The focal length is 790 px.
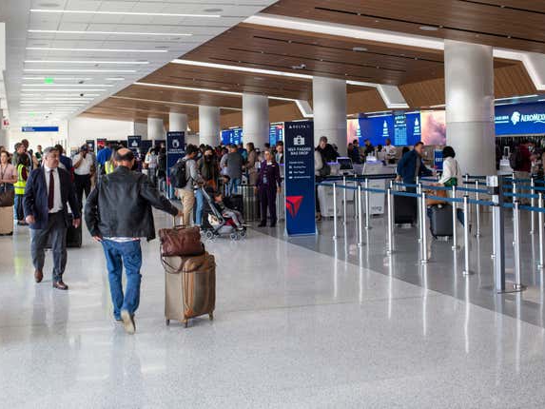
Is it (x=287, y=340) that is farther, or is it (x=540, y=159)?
(x=540, y=159)

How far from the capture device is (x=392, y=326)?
7087 mm

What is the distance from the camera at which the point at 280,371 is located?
5.74 meters

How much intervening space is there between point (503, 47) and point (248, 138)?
18.5m

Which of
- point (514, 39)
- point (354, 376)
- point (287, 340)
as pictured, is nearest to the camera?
point (354, 376)

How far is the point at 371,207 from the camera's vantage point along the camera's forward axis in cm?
1866

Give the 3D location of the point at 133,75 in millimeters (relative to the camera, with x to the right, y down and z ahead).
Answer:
(-5034, -4672, 28666)

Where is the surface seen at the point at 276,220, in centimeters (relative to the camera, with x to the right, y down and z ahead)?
(8, 34, 1723)

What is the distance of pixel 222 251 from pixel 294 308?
505 centimetres

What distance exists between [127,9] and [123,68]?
1135cm

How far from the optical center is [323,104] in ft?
93.6

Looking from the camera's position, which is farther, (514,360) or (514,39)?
(514,39)

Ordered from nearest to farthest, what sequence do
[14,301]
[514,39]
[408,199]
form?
[14,301]
[408,199]
[514,39]

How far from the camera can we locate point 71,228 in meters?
13.7

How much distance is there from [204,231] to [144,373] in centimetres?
949

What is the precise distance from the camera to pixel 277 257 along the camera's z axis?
1206 cm

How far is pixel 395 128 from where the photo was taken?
37.8 m

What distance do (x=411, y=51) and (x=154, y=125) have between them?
4341 centimetres

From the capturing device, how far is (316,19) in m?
17.1

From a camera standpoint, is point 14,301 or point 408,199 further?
point 408,199

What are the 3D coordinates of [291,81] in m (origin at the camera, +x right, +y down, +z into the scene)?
(0.75, -4.86, 31.22)

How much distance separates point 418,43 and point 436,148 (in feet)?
30.9

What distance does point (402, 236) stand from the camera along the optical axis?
14362mm
